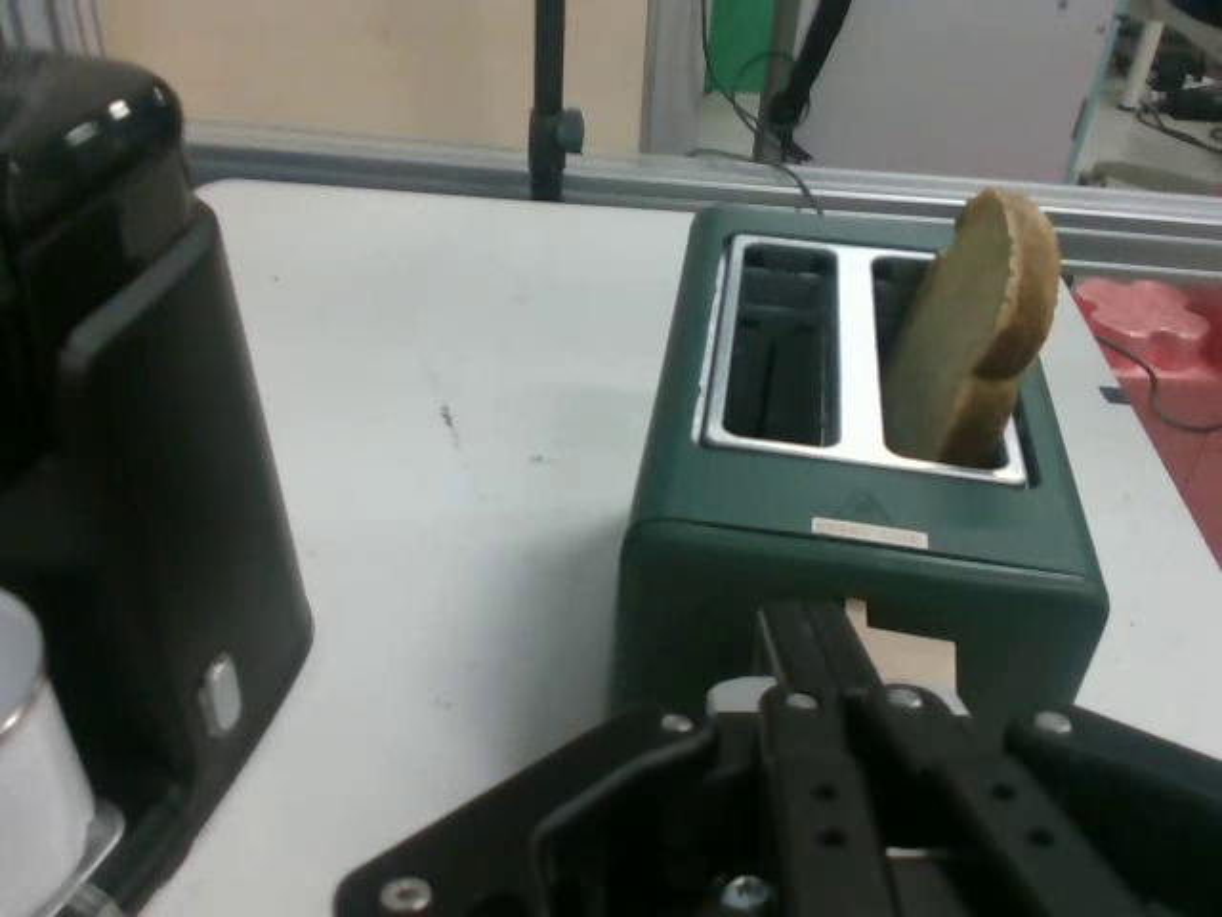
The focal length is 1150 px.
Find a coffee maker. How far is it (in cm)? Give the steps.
Pixel: (134, 480)
Endpoints: (26, 52), (207, 818)
Span in pixels = √((207 - 26)² + (818 - 52)²) = 787 px
Real span ≈ 25.3 cm
Depth = focal length × real span / span in pixels = 1150 × 25.3 / 787 = 37.0 cm
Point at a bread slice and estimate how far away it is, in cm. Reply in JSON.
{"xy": [974, 325], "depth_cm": 35.1}
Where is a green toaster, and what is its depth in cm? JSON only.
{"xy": [860, 554], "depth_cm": 30.1}
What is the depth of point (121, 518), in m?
0.334
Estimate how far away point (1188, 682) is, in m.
0.484
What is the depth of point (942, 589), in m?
0.299
